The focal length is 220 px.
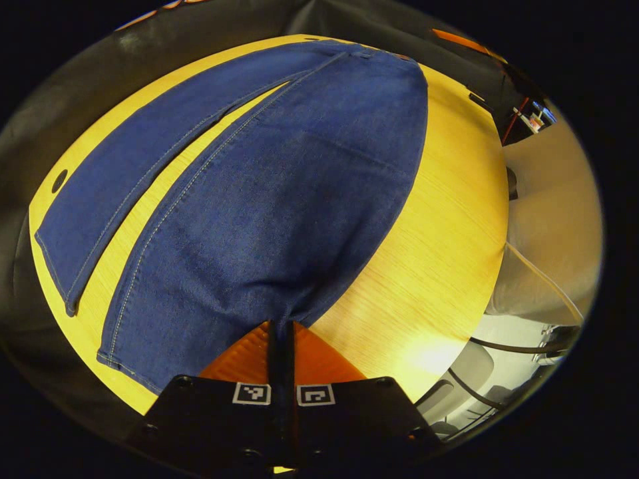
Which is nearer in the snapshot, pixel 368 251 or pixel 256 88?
pixel 368 251

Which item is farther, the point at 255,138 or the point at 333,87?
the point at 333,87

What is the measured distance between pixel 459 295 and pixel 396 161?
0.491ft

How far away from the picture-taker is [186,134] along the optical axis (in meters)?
0.184

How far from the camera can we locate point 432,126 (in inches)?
8.45

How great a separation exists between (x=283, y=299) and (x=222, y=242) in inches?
2.58

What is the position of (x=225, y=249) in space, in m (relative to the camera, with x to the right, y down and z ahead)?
(-0.068, 0.009, 0.146)

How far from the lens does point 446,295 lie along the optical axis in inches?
6.07

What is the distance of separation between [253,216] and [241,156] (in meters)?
0.073

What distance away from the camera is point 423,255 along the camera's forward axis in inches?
6.35

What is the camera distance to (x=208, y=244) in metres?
0.146

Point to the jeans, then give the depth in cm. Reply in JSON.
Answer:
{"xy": [272, 199], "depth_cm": 16.1}

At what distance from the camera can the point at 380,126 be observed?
0.198m

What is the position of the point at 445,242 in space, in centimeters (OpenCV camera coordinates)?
(11.4, 0.2, 16.8)

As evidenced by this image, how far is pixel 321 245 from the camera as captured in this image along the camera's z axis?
0.153 m

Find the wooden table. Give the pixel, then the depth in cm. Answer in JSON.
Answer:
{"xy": [432, 266], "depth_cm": 16.0}

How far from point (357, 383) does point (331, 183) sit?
0.515ft

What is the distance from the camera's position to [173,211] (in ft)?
0.499

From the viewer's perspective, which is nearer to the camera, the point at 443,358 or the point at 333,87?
the point at 443,358
